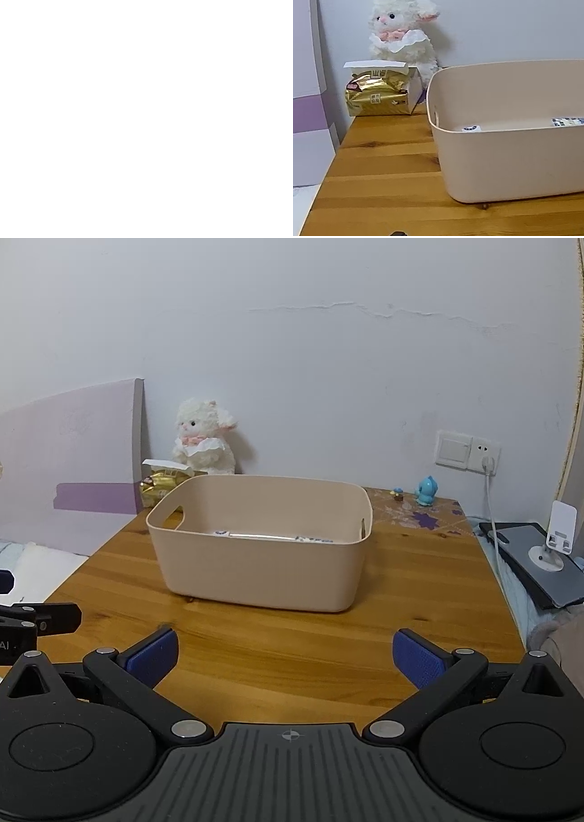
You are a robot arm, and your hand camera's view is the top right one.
Input: What's the 3D distance pixel x=385, y=215 to pixel x=483, y=17? Answer in a sentence.
Output: Measured point to point, pixel x=385, y=215 and pixel x=483, y=17 are 536 millimeters apart.
Input: Check whether the distance from the camera to pixel x=570, y=105 is below 1000 millimeters. (Y/N)
Output: Y
Input: Of the two, pixel x=304, y=32 and pixel x=385, y=215, which is closest to the camera? Answer in a sentence.
Output: In the comparison between pixel x=304, y=32 and pixel x=385, y=215, the closer to the camera is pixel x=385, y=215.
